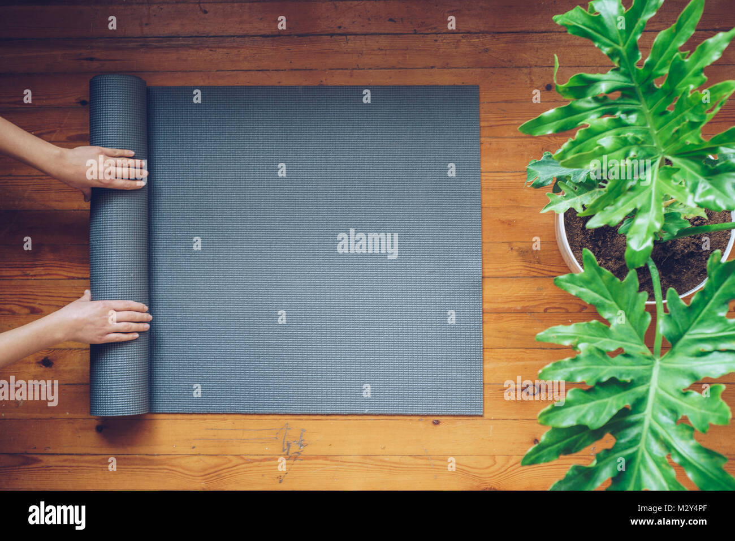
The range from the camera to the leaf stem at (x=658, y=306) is 76.2 cm.
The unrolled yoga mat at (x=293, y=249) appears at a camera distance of 104.2 cm.
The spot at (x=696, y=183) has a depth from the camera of 70.2 cm.
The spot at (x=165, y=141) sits 104.9 cm from the camera.
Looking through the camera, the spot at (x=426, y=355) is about 103.3 cm away.
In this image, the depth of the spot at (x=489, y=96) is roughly 105.3 cm.
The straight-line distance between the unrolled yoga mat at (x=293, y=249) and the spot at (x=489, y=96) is 48.3 cm.
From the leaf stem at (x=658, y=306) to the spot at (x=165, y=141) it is 90.0 cm.
